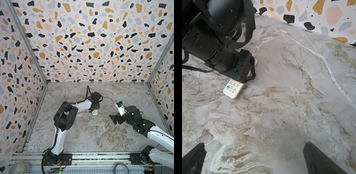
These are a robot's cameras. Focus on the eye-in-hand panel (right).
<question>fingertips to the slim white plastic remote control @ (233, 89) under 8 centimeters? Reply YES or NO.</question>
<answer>NO.</answer>
